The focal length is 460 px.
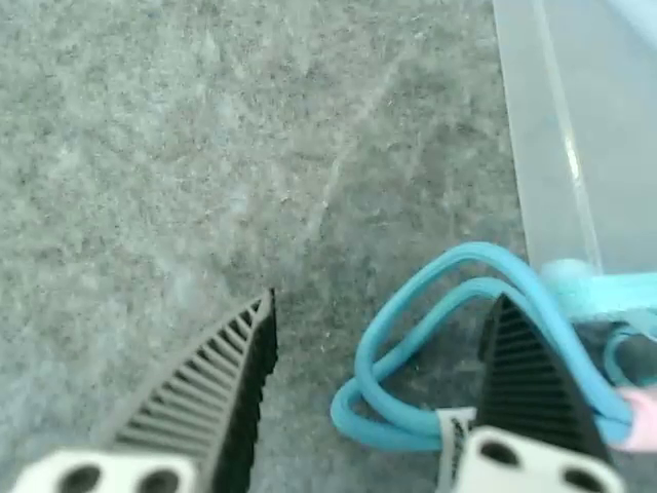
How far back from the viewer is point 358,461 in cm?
14.7

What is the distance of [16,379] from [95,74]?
4.59 inches

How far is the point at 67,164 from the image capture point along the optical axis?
6.87 inches

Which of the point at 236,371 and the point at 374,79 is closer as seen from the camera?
the point at 236,371

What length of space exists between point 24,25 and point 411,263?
185 mm

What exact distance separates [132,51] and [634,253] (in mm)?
200

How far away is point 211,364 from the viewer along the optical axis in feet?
0.332

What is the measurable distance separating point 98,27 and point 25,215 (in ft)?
0.268

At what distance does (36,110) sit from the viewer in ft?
0.592

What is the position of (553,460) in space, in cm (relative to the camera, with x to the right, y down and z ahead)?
(3.8, 3.5, 7.7)

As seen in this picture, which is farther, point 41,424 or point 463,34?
point 463,34

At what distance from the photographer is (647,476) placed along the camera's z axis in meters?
0.139

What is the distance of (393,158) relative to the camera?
6.72 inches

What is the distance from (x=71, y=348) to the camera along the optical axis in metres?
0.158

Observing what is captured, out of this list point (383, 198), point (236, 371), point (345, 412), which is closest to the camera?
point (236, 371)

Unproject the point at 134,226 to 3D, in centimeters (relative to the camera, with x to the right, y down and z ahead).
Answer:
(-6.9, -0.7, 16.8)

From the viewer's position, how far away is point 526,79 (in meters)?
0.176

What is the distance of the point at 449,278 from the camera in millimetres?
158

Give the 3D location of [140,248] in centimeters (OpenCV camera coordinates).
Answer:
(-6.6, 0.0, 16.6)

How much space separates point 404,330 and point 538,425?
2.72 inches

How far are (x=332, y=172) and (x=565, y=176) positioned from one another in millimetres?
83

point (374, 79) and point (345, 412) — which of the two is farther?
point (374, 79)

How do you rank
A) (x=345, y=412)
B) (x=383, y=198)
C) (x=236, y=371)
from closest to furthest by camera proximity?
(x=236, y=371), (x=345, y=412), (x=383, y=198)
